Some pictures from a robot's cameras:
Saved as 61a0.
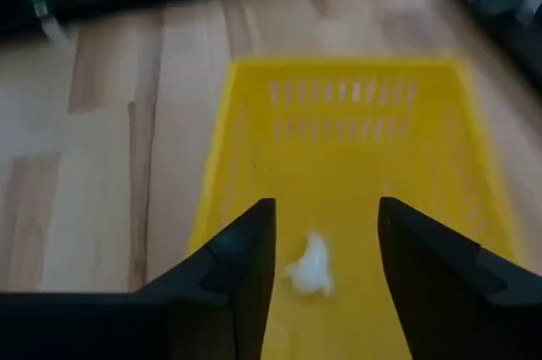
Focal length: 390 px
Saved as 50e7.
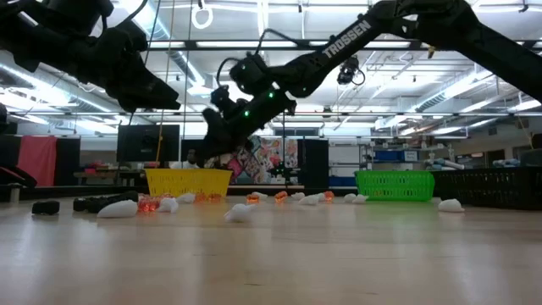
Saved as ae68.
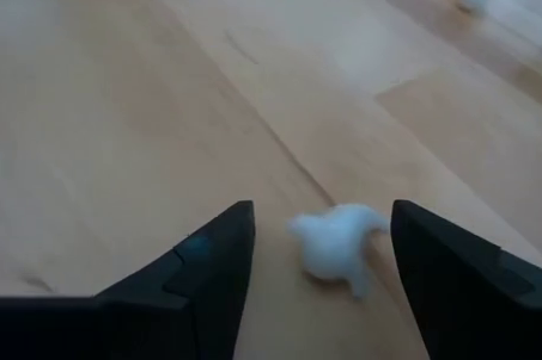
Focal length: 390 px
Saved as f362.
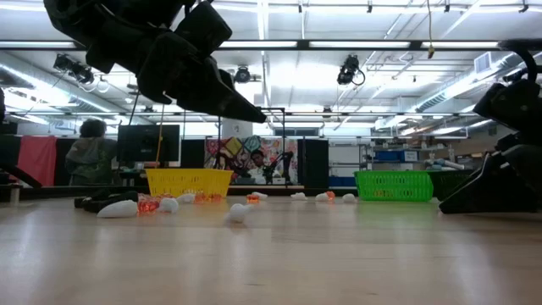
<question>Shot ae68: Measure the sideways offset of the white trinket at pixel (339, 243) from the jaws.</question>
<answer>Right by 3 millimetres</answer>
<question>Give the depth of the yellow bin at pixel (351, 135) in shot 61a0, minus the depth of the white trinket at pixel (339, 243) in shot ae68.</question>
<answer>108 millimetres</answer>
